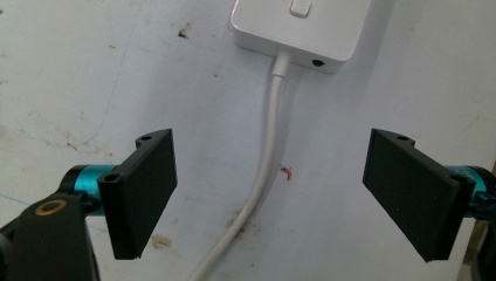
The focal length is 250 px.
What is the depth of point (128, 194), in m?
0.069
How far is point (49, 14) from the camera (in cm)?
20.7
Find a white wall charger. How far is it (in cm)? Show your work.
Position in the image: (310, 28)
Endpoints: (235, 36), (358, 36)
Size in the image = 358 − 235 = 123 px
Real size ≈ 8.3 cm
Distance = focal length × real size ÷ size in the image = 250 × 8.3 ÷ 123 = 16.9 cm
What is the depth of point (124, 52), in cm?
20.4
